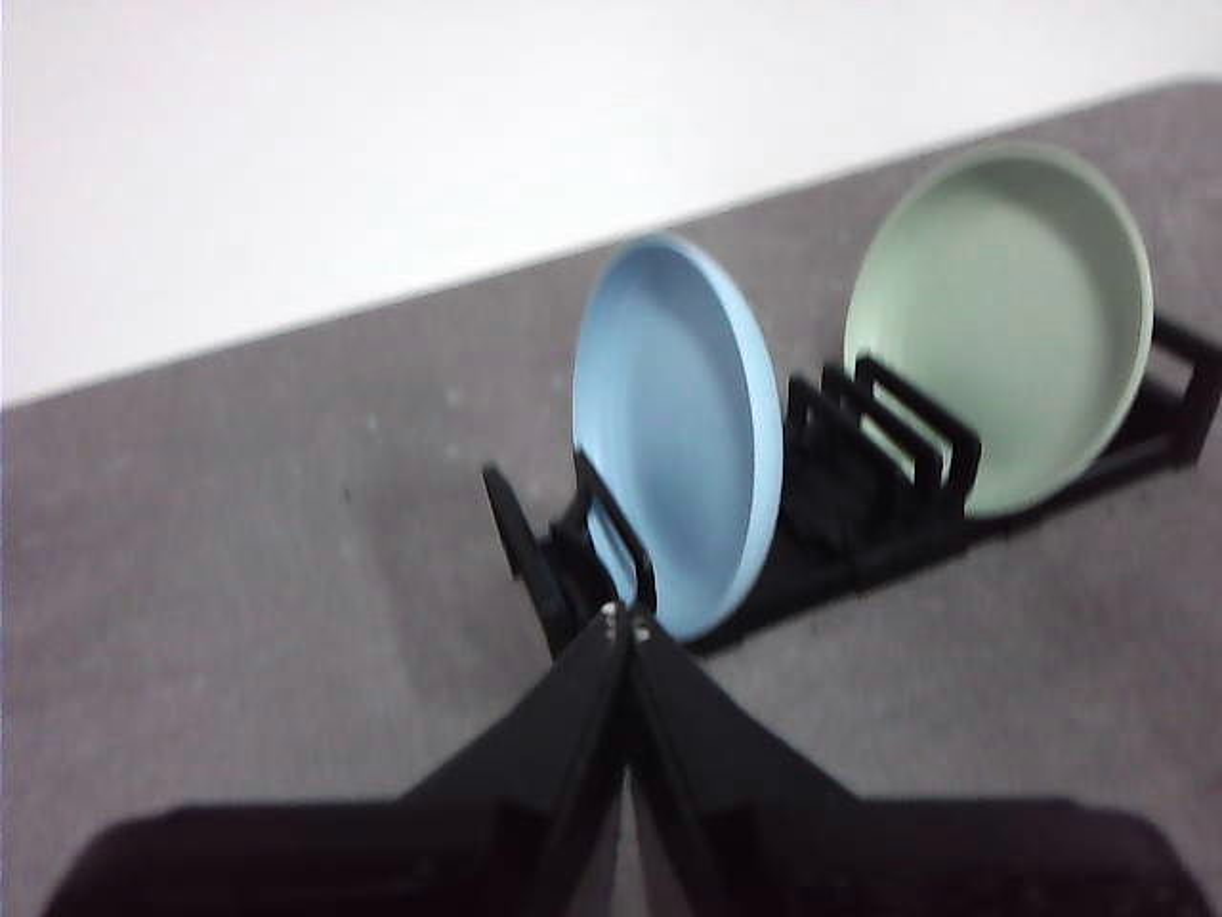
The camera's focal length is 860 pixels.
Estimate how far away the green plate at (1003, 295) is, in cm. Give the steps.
True size ≈ 17.6 cm
Opposite edges: (911, 192), (1112, 435)
Size in the image = √((1112 - 911)² + (435 - 192)²) = 315 px
Depth = focal length × true size / size in the image = 860 × 17.6 / 315 = 48.1 cm
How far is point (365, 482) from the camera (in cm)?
58.8
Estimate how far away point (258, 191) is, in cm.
70.7
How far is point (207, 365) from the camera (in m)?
0.736
